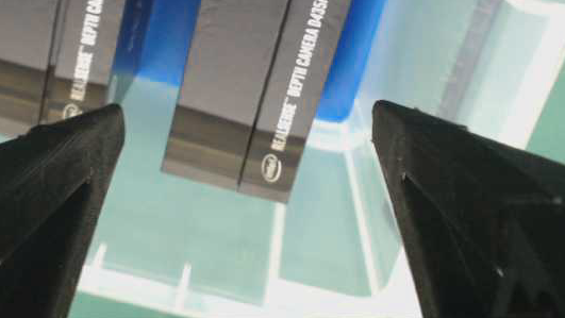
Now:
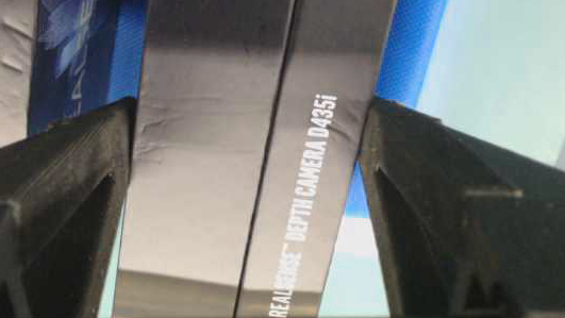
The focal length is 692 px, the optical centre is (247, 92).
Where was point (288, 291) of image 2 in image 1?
[286, 131]
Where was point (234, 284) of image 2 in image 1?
[250, 124]
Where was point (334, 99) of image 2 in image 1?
[326, 2]
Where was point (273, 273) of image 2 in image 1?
[277, 118]
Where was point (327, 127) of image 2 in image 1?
[320, 20]
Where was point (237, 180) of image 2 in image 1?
[258, 50]
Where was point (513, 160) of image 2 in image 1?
on the gripper
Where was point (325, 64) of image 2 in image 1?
out of view
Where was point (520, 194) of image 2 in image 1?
on the gripper
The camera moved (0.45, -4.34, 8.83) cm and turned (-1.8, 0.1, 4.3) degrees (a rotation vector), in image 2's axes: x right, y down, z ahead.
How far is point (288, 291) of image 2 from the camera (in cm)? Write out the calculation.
Match in image 1: (286, 131)
Lens distortion: small
Without the rotation = (286, 131) rotated by (1.8, -0.1, -4.3) degrees = (287, 106)
Parallax in y = 106 - 291 = -185 px
Pixels from centre = 106 - 92 = 14 px
Depth = (focal length · move down - pixels from centre · move ahead) / parallax = (692 · (-4.34) - 14 · 8.83) / (-185) = (-3003.28 - 123.62) / (-185) = -3126.9 / (-185) = 16.9 cm
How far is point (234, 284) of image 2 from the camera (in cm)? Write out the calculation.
Match in image 1: (250, 124)
Lens distortion: small
Without the rotation = (250, 124) rotated by (1.8, -0.1, -4.3) degrees = (250, 102)
Parallax in y = 102 - 284 = -182 px
Pixels from centre = 102 - 92 = 10 px
Depth = (focal length · move down - pixels from centre · move ahead) / parallax = (692 · (-4.34) - 10 · 8.83) / (-182) = (-3003.28 - 88.3) / (-182) = -3091.58 / (-182) = 17.0 cm
